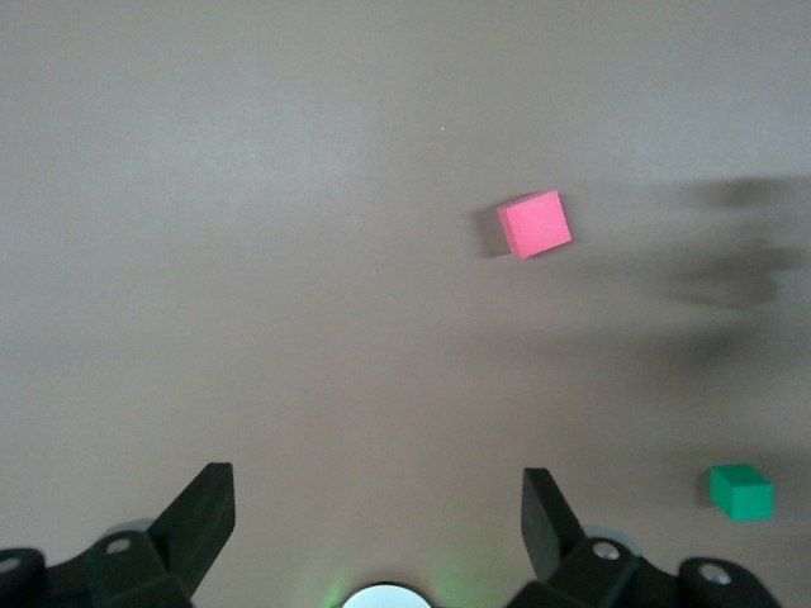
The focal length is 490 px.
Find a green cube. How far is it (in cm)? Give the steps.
Pixel: (741, 490)
Opposite edges: (741, 464), (741, 519)
Size in the image = 519 - 464 = 55 px
Actual size ~ 7.2 cm
Depth = focal length * actual size / size in the image = 490 * 7.2 / 55 = 64.1 cm
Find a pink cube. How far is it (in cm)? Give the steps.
Pixel: (534, 221)
Opposite edges: (505, 234), (562, 215)
Size in the image = sqrt((562 - 505)**2 + (234 - 215)**2) = 60 px
Actual size ~ 6.6 cm
Depth = focal length * actual size / size in the image = 490 * 6.6 / 60 = 53.9 cm
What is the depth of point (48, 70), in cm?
57.8
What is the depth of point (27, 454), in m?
0.69
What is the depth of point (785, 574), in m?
0.70
